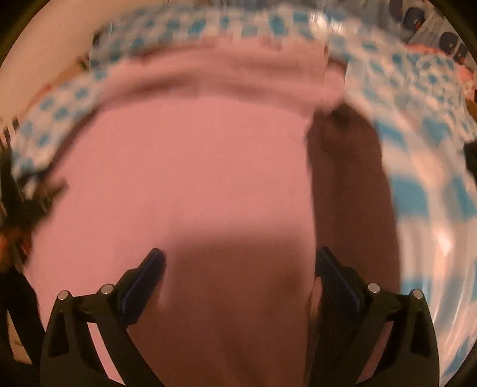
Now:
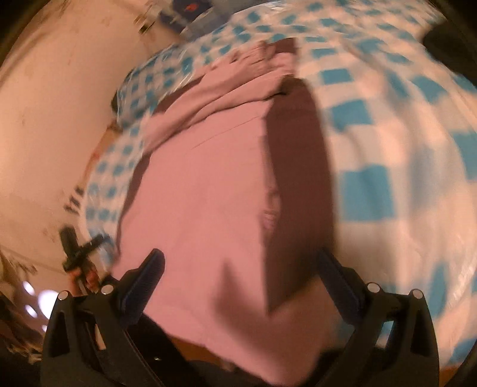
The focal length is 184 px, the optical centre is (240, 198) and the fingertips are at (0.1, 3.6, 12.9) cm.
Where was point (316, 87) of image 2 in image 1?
[376, 132]
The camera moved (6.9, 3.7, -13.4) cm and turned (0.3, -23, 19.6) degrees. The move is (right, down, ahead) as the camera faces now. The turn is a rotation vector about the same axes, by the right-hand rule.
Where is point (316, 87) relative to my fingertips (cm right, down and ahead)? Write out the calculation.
Match in image 1: (376, 132)
Lens distortion: too large to triangulate
Depth ~ 23.3 cm
Right of the camera ~ 12.0 cm
Down from the camera ~ -17.4 cm
Offset = (right, down, depth) - fingertips = (12.0, -17.4, 23.3) - (0.1, 3.6, 12.9) = (11.9, -21.0, 10.4) cm
Between the fingers? no
